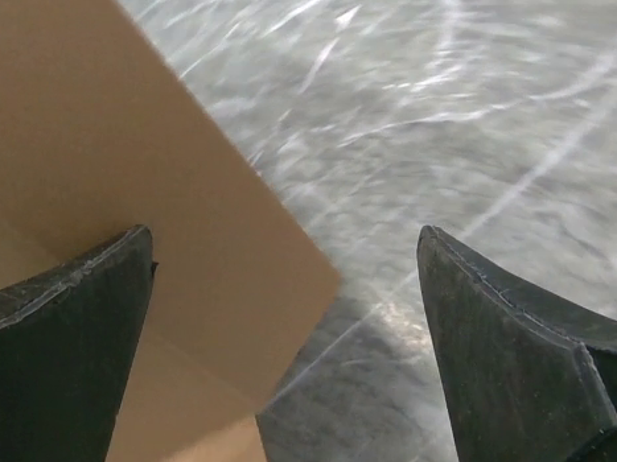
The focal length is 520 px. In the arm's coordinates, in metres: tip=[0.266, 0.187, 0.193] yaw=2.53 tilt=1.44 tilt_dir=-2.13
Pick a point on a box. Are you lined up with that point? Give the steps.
Box: pixel (35, 131)
Going straight down, the gripper lands at: (411, 366)
Offset right in the picture ≈ -0.046 m
Offset up in the picture ≈ 0.014 m
Picture right, in the arm's axes = (cos(yaw), sin(yaw)) = (cos(2.53), sin(2.53)) = (-0.819, 0.574)
Picture up, in the arm's axes = (-sin(yaw), cos(yaw)) = (-0.574, -0.819)
Move = offset right * picture right + offset up * picture up = -0.046 * (-0.819, 0.574) + 0.014 * (-0.574, -0.819) = (0.030, -0.038) m
Goal = tip + move = (0.266, 0.187) + (0.030, -0.038) = (0.296, 0.149) m
Distance to move = sqrt(0.030^2 + (-0.038)^2) = 0.048 m
Lined up (within 0.02 m)? 0.048 >= 0.02, so no
